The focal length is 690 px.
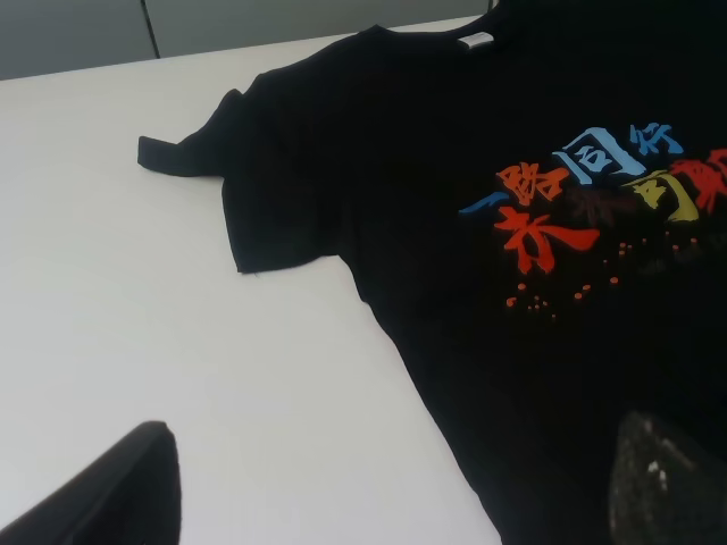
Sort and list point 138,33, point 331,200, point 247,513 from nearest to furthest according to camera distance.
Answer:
point 247,513 → point 331,200 → point 138,33

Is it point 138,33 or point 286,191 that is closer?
point 286,191

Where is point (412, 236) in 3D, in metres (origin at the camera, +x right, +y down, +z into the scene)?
(0.036, -0.023, 0.486)

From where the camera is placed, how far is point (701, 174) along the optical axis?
53.8cm

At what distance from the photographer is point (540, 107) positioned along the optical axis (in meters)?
0.59

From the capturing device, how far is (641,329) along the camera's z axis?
17.83 inches

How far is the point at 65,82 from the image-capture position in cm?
62.3

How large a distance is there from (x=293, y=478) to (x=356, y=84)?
0.35m

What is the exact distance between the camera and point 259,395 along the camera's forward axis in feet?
1.40

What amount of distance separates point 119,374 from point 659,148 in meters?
0.44

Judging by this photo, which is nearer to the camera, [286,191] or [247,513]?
[247,513]

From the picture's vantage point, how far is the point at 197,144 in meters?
0.56

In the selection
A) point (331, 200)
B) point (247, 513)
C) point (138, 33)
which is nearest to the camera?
point (247, 513)

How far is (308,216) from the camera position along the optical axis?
1.667 feet

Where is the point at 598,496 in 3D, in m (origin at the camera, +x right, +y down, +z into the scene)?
(0.128, 0.124, 0.379)

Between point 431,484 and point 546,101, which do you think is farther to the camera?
point 546,101

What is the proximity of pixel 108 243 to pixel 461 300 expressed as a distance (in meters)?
0.26

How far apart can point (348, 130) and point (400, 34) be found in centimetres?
13.7

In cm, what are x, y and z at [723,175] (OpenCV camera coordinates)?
(27.7, -7.2, 53.7)

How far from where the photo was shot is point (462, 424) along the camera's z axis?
0.41 m

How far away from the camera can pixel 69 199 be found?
0.53 m

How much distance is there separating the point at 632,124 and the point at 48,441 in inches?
19.38

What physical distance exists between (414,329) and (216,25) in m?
0.50
